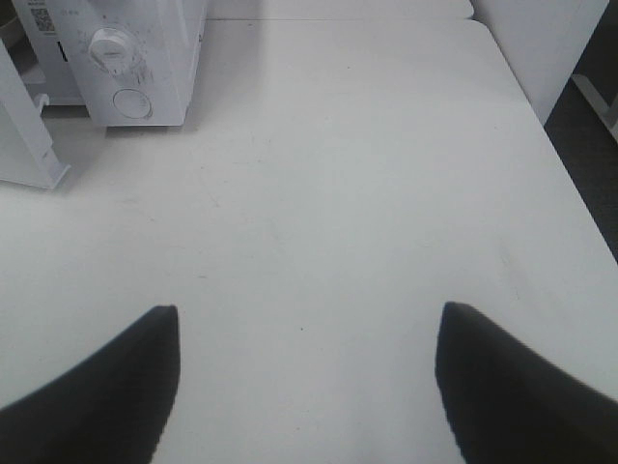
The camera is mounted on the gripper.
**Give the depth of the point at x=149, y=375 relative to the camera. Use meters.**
0.097 m

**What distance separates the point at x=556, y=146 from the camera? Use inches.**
64.4 in

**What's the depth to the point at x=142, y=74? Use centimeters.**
45.8 cm

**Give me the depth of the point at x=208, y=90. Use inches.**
22.6 in

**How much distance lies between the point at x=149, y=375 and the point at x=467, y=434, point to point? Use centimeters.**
6.8 cm

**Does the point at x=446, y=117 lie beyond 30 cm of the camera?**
yes

